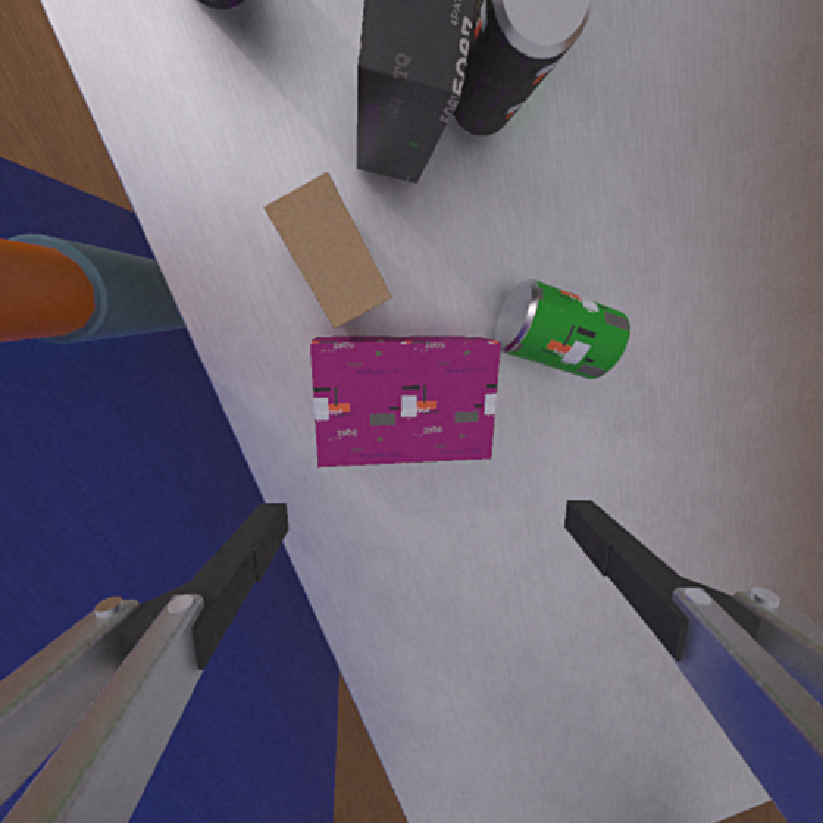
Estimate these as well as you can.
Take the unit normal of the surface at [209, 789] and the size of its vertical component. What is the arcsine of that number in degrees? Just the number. 0
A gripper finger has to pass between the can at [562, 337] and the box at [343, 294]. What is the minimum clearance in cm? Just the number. 12.1
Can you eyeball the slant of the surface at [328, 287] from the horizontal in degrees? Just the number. 0
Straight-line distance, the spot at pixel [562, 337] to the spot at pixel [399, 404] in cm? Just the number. 16.3
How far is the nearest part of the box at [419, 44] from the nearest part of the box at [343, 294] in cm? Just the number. 3.4
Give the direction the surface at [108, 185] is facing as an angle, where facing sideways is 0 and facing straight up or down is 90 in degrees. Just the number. 90
